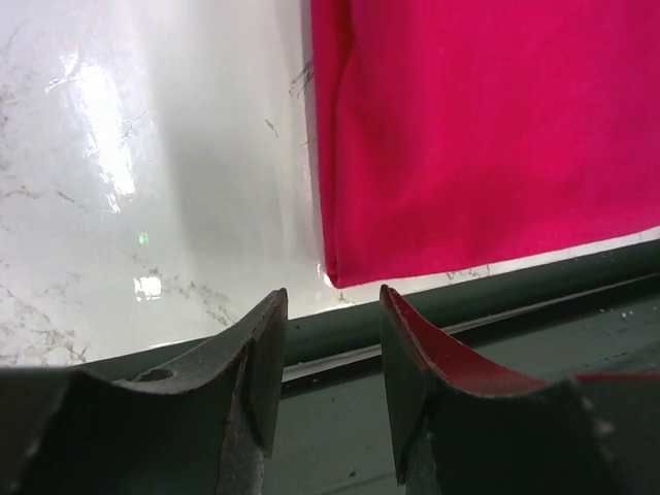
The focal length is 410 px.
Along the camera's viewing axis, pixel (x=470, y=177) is 6.5 inches out.
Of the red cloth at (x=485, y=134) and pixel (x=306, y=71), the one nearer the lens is pixel (x=306, y=71).
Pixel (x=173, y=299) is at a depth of 6.1 inches.
